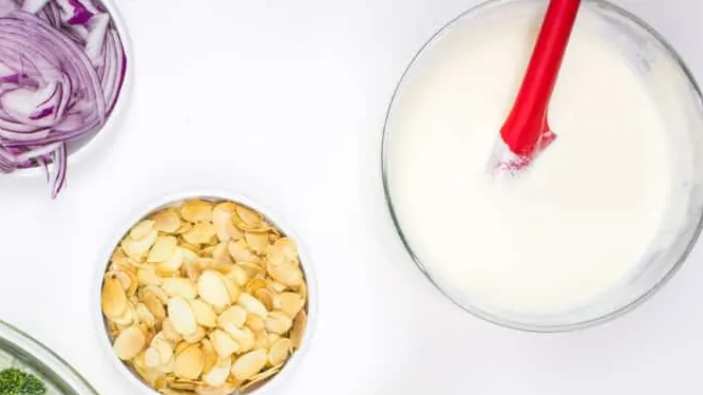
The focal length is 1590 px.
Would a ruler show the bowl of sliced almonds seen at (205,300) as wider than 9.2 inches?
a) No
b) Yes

a

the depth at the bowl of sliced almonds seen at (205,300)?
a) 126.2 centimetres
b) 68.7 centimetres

b

